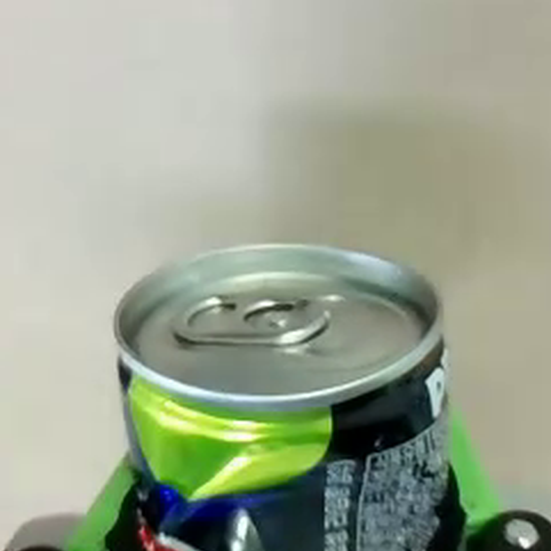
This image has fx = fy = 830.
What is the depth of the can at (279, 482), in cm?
11.6
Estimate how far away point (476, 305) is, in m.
0.184
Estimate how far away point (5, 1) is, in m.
0.164
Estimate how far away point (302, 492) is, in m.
0.102
